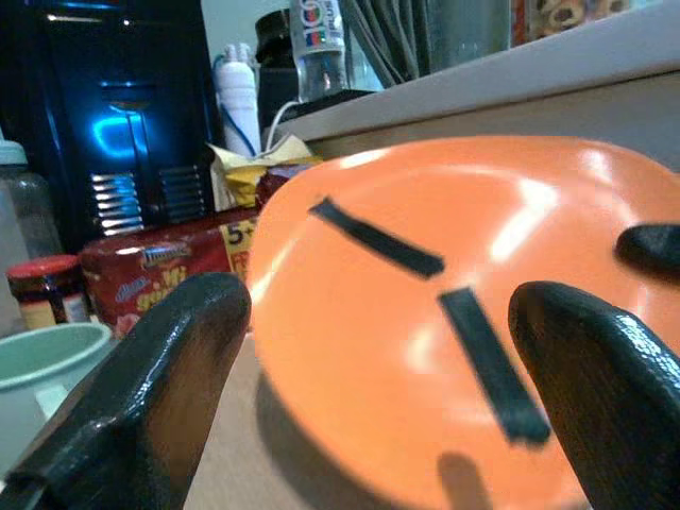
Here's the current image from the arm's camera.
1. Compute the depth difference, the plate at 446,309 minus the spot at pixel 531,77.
About -11.2 centimeters.
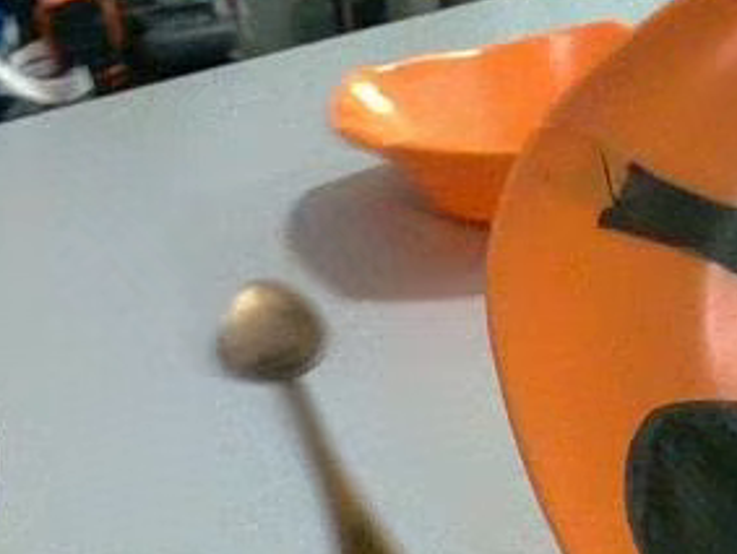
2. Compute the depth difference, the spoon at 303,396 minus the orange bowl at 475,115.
About -19.7 centimeters.
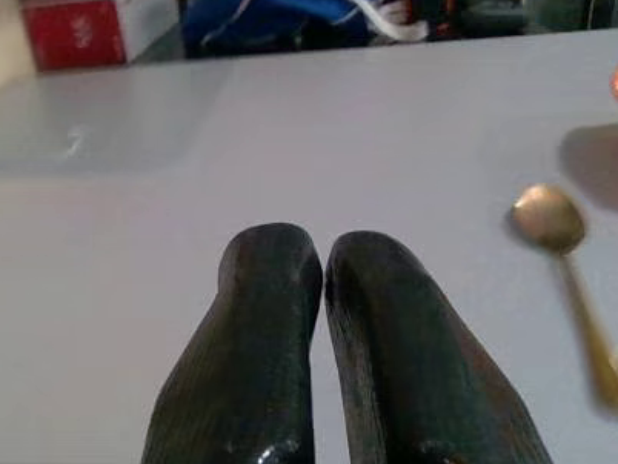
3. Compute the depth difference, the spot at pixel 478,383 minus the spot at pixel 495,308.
About -25.6 centimeters.
